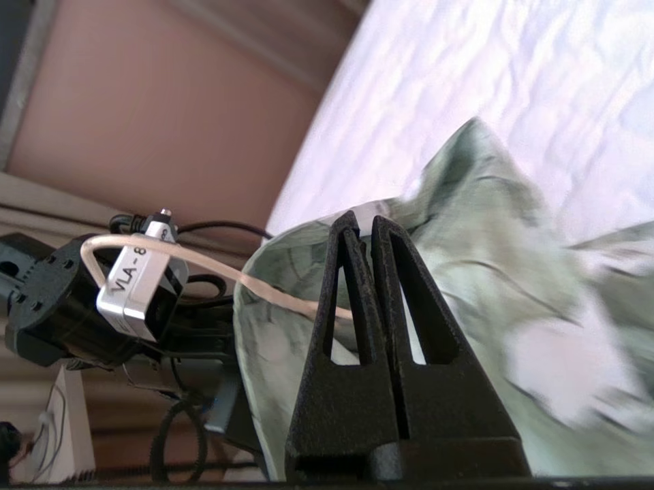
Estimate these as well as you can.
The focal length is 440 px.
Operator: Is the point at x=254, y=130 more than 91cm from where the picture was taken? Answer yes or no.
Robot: Yes
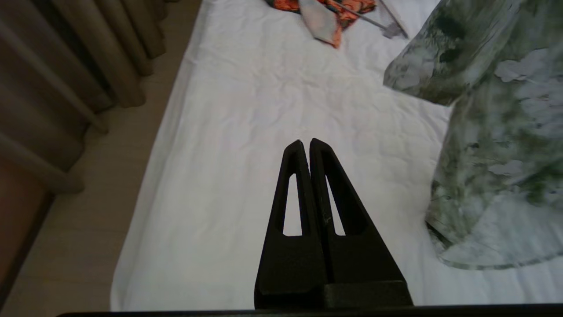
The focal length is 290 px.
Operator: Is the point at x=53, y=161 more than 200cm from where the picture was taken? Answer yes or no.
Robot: No
